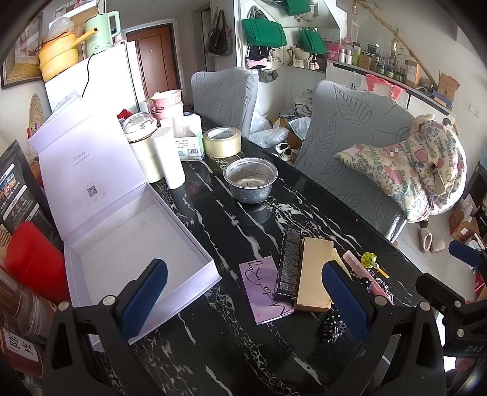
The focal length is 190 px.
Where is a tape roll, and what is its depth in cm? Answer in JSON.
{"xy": [222, 141], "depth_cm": 44.9}
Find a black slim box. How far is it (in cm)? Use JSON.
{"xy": [289, 262], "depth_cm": 23.8}
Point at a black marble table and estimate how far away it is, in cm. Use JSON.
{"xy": [231, 219], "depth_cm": 33.5}
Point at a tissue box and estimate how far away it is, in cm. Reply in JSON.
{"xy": [187, 140], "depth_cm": 43.1}
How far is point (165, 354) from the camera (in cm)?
17.5
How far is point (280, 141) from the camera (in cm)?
178.7
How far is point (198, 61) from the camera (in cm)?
227.9
